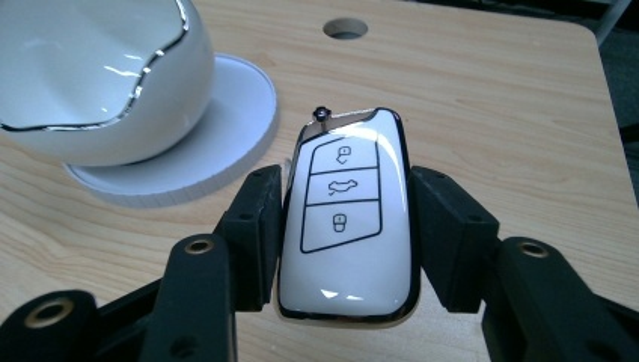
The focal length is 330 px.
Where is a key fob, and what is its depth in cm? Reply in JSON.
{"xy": [348, 266], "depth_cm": 8.9}
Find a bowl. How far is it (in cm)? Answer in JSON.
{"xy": [130, 116], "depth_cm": 17.5}
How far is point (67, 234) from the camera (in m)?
0.21
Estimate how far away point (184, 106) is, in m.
0.20
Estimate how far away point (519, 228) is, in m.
0.20
